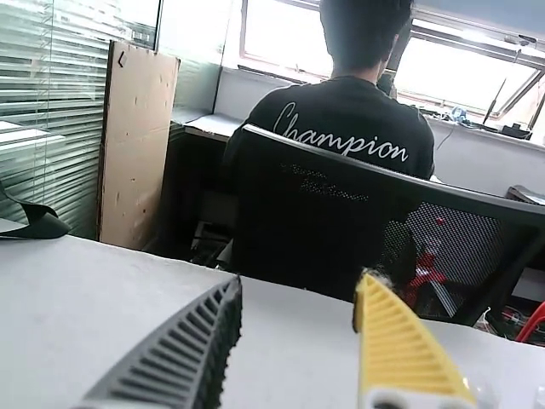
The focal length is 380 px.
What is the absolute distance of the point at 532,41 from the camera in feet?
7.051

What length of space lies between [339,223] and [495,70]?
7.656 feet

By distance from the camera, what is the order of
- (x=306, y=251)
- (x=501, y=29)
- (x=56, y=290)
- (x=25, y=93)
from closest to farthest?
(x=56, y=290), (x=306, y=251), (x=25, y=93), (x=501, y=29)

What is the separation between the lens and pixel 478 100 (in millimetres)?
2414

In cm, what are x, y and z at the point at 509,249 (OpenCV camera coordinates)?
(33.4, 6.3, 54.7)

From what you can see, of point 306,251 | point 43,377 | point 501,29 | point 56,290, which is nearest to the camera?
point 43,377

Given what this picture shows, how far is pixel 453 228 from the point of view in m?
0.519

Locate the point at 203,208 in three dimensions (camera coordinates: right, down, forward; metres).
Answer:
(-0.402, 0.019, 2.173)

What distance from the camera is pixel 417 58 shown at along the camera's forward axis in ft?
7.819

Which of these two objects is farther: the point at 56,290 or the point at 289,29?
the point at 289,29

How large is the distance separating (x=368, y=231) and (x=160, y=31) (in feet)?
3.298

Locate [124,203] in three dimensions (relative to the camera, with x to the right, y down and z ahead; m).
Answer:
(-0.457, -0.005, 1.178)

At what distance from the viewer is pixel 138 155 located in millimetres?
1204

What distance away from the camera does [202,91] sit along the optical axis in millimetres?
1838

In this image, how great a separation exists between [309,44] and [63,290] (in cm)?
226.8

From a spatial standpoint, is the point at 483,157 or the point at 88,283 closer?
the point at 88,283

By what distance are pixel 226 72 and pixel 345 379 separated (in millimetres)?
1963

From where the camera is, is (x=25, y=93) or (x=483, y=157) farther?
(x=483, y=157)

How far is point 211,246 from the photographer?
2.054 m

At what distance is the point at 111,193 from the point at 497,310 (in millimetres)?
1833

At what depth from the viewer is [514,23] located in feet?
6.764

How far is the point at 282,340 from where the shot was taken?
0.411 meters

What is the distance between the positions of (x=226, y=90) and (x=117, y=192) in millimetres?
1194
